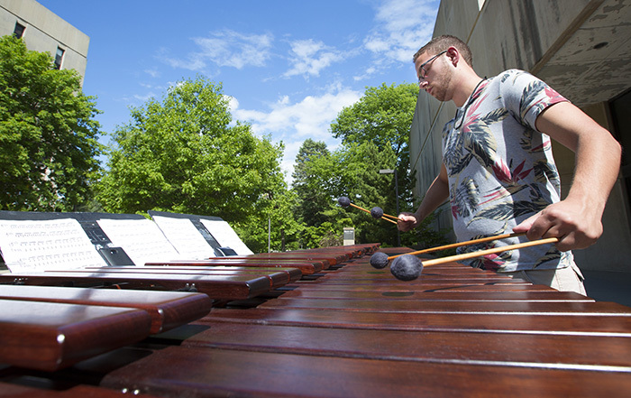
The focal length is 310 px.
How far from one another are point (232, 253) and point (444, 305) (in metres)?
4.33

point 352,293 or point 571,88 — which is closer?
point 352,293

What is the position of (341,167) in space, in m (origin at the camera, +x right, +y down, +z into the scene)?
(2.12, -2.61, 25.67)

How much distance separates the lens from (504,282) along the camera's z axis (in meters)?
1.47

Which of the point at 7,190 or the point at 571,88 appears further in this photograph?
the point at 7,190

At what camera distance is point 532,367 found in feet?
1.99

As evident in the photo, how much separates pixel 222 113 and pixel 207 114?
0.75 meters

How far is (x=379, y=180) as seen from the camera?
65.3 ft

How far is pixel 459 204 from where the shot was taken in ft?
6.88

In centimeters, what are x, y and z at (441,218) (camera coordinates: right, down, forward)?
(593, 93, 1465)

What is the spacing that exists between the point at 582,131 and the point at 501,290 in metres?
0.74

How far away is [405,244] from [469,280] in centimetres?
1624

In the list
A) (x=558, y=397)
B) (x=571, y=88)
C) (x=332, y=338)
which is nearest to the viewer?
(x=558, y=397)

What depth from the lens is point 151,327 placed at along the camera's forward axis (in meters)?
0.69

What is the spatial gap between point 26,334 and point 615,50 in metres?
7.42

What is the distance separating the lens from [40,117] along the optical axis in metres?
14.4

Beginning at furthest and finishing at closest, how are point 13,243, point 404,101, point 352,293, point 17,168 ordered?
point 404,101, point 17,168, point 13,243, point 352,293

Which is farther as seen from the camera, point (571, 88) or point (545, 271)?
point (571, 88)

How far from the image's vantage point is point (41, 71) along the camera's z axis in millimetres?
14719

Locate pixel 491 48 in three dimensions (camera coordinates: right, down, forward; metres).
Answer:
(3.81, -3.26, 6.72)

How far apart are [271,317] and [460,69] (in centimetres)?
224

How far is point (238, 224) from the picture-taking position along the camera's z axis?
56.5 feet

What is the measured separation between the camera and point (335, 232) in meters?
26.0
